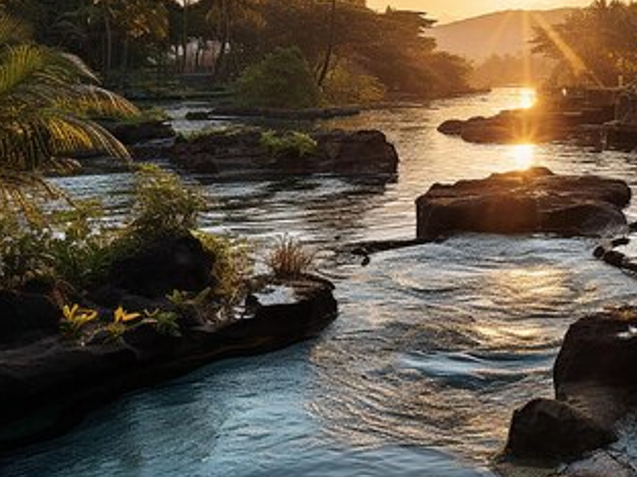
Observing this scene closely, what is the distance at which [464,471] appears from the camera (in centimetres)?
754

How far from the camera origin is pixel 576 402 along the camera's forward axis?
835 cm

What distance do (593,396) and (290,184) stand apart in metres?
21.2

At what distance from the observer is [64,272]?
11431mm

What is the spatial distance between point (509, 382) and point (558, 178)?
12970 mm

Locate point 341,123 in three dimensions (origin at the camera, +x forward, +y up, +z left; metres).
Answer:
(56.95, 6.47, -1.34)

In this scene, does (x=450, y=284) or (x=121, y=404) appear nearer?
(x=121, y=404)

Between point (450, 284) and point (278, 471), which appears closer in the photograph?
point (278, 471)

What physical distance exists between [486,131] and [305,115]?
16.5m

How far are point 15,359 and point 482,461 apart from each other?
4.22 m

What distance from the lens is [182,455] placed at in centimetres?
849

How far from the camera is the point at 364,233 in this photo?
64.8 ft

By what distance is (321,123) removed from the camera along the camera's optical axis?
55917 mm

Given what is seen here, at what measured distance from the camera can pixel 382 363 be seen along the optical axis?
1053cm

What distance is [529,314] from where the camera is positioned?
12.3 meters

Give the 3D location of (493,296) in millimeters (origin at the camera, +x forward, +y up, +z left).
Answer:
(13336, -778, -2327)

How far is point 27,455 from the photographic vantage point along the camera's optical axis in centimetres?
868

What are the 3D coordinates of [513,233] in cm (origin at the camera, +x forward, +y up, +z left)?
(1820, 9, -355)

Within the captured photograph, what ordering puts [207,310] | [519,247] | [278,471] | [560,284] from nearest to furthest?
[278,471] < [207,310] < [560,284] < [519,247]

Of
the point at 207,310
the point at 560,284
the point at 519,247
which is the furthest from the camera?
the point at 519,247

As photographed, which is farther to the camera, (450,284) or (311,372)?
(450,284)

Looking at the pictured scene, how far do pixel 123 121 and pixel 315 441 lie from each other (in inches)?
1426

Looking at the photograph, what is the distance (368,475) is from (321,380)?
8.17 ft
